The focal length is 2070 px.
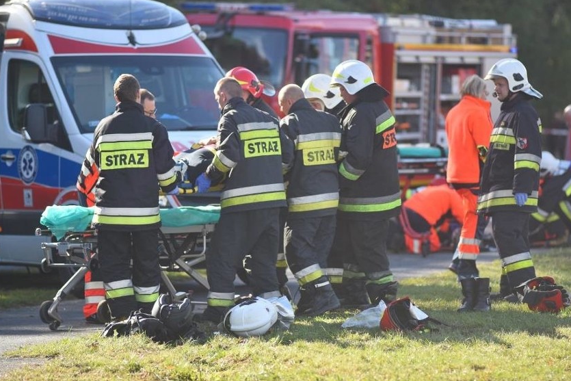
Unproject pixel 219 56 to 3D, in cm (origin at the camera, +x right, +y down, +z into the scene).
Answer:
(-102, -209, 3225)

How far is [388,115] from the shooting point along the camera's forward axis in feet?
56.1

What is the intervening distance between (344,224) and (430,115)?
17.5 meters

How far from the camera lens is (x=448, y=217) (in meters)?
26.1

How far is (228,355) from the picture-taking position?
43.9ft

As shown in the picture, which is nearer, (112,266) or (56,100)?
(112,266)

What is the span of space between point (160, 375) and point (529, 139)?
539cm

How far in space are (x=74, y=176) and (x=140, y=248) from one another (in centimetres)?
384

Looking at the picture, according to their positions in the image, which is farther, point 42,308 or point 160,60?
point 160,60

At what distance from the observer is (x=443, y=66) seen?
3516 centimetres

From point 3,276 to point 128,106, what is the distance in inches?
359

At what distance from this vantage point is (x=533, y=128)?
17.0 metres

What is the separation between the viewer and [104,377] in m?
12.5

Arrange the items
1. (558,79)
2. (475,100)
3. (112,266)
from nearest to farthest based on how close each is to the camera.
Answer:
(112,266) → (475,100) → (558,79)

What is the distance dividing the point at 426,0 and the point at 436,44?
55.8ft

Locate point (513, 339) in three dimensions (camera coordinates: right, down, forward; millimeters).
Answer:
(1563, 1020, 14157)

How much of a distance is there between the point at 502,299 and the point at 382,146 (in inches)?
81.1

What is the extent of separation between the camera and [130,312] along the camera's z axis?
15468 mm

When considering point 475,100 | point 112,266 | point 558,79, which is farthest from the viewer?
point 558,79

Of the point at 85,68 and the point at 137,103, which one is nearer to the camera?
the point at 137,103

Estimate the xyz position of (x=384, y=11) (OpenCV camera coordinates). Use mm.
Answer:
(2394, -4326, 49940)

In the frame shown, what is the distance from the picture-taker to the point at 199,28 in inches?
897

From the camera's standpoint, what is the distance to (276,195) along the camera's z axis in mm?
15867
